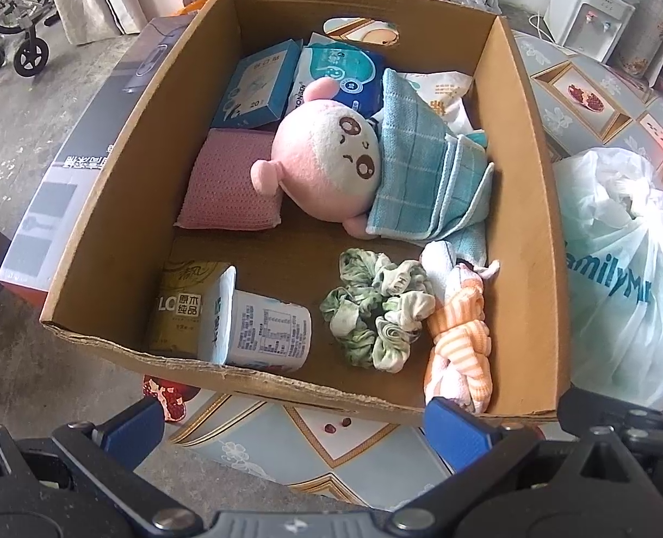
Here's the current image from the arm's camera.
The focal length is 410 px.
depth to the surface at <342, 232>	0.33 metres
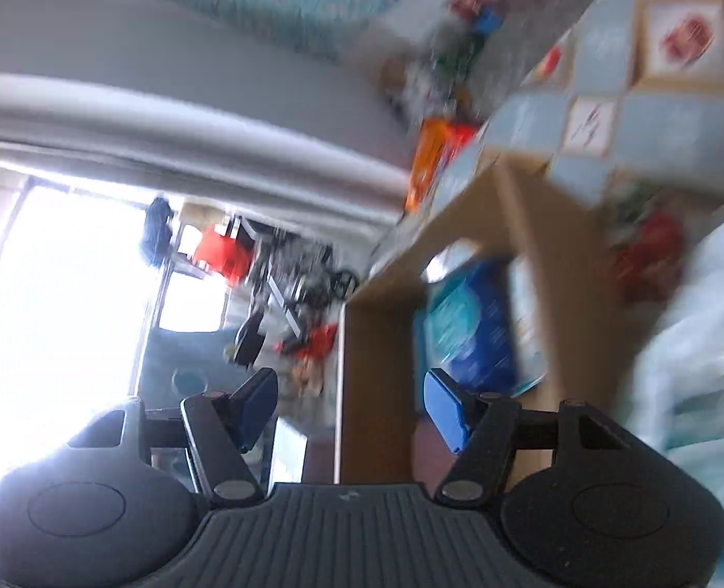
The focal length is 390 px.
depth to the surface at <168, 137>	1.45 metres
